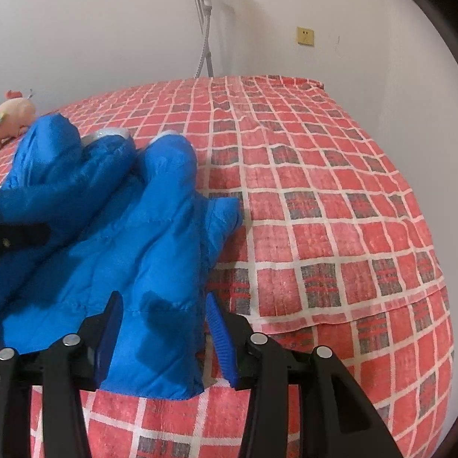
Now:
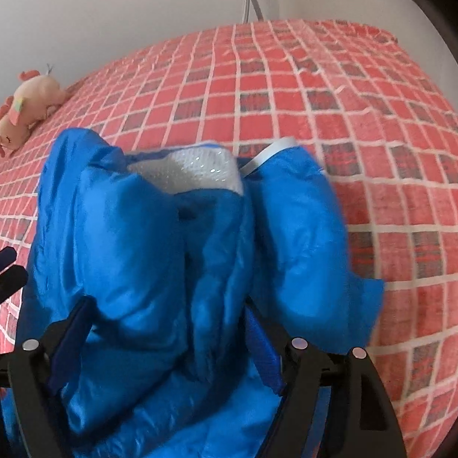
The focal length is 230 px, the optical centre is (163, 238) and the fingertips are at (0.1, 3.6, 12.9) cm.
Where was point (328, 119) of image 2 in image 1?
[223, 136]
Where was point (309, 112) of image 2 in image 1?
[211, 133]
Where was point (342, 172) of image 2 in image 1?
[224, 163]
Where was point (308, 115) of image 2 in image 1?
[209, 134]
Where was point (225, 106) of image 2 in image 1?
[151, 131]
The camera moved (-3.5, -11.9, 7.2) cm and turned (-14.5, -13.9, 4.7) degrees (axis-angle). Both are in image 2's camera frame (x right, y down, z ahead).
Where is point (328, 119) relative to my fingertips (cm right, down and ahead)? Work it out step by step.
In image 1: (223, 136)
Lens distortion: too large to triangulate
Depth ≈ 18.8 cm
Right of the camera ≈ 19.0 cm
Down from the camera ≈ -13.7 cm
From the fingertips = (right, down, depth) − fingertips = (19.0, -13.7, 18.8) − (0.1, 3.6, 12.9) = (18.9, -17.3, 5.9) cm
If I closed now, would that point be between the fingertips? no
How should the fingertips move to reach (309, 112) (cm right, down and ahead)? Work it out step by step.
In image 1: (211, 133)
Lens distortion: too large to triangulate
Depth ≈ 20.3 cm
Right of the camera ≈ 17.5 cm
Down from the camera ≈ -15.1 cm
From the fingertips = (right, down, depth) − fingertips = (17.5, -15.1, 20.3) − (0.1, 3.6, 12.9) = (17.4, -18.7, 7.4) cm
If I closed now, would that point be between the fingertips? no
